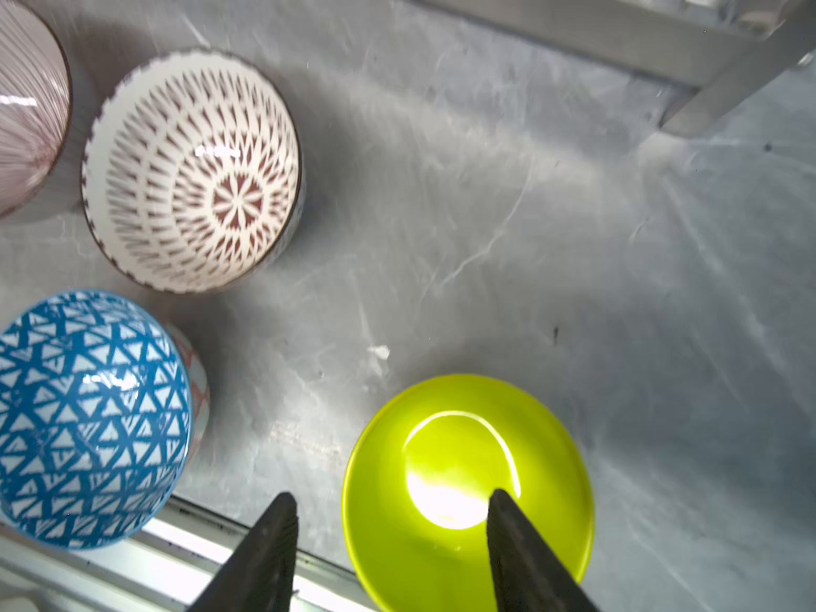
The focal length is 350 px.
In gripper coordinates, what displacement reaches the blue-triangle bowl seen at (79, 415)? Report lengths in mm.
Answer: Left: 189 millimeters, down: 60 millimeters and forward: 98 millimeters.
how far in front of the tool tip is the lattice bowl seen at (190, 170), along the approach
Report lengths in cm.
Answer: 17.4 centimeters.
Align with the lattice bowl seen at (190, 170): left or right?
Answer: Left.
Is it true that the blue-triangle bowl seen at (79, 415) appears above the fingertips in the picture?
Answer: Yes.
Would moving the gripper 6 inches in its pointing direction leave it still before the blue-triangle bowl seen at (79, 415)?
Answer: No.
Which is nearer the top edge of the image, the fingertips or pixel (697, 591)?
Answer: The fingertips.
